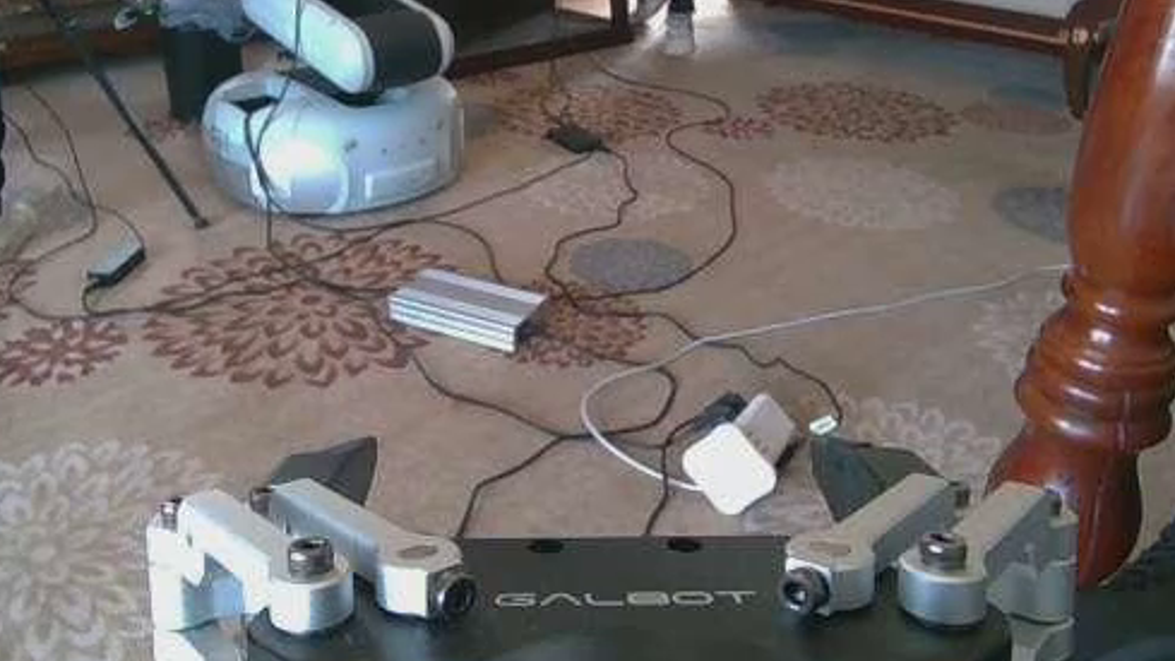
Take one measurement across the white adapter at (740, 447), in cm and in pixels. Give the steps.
Real size ~ 10.3 cm
Opposite edges: (723, 424), (772, 490)
Size in pixels = sqrt((772 - 723)**2 + (490 - 424)**2) = 82 px
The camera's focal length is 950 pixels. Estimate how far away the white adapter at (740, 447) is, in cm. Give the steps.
Depth = focal length * real size / size in pixels = 950 * 10.3 / 82 = 119.3 cm
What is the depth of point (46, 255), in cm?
187.5
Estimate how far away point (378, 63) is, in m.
1.90
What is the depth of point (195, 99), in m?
2.60
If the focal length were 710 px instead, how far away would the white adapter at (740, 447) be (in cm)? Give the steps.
Depth = focal length * real size / size in pixels = 710 * 10.3 / 82 = 89.2 cm
